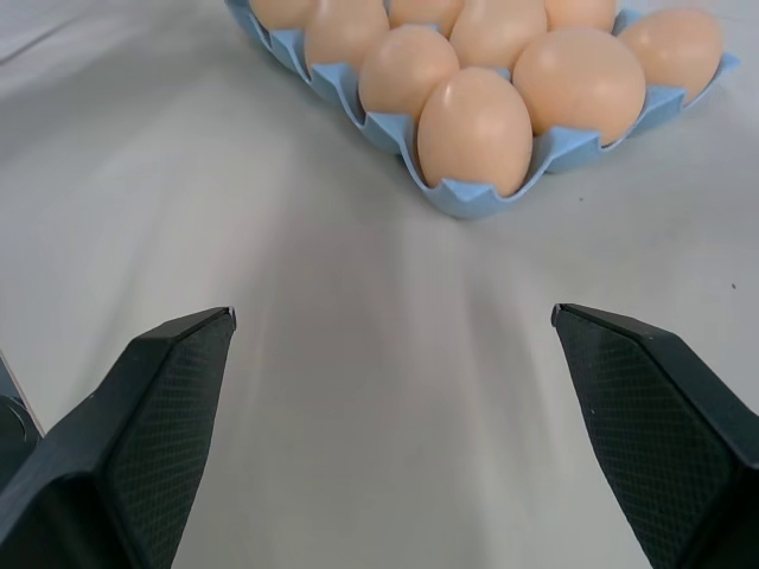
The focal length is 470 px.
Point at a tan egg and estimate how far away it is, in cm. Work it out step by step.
Position in the image: (578, 77)
Opposite edges: (513, 74), (645, 93)
Size in pixels = sqrt((645 - 513)^2 + (93 - 74)^2) = 133 px
Real size ≈ 4.6 cm
Distance = focal length * real size / size in pixels = 470 * 4.6 / 133 = 16.3 cm
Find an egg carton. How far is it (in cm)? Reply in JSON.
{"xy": [562, 148], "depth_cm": 15.7}
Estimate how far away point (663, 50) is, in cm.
17.8
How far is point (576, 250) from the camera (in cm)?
16.9
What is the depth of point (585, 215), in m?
0.180
